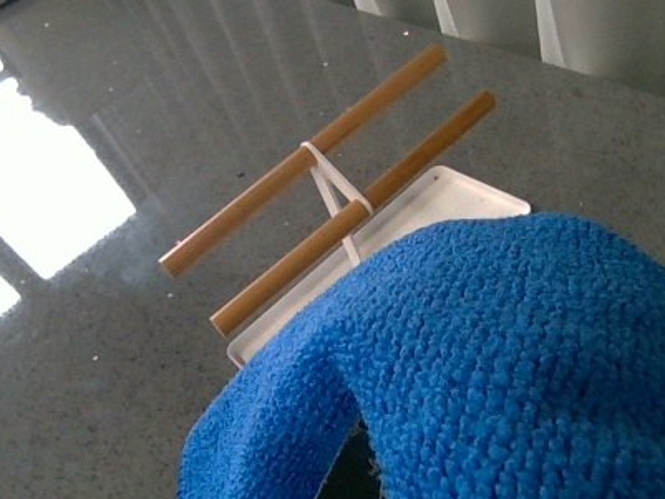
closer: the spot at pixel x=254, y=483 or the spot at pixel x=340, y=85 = the spot at pixel x=254, y=483
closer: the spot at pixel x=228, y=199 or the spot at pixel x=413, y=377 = the spot at pixel x=413, y=377
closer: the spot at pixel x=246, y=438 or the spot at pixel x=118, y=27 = the spot at pixel x=246, y=438
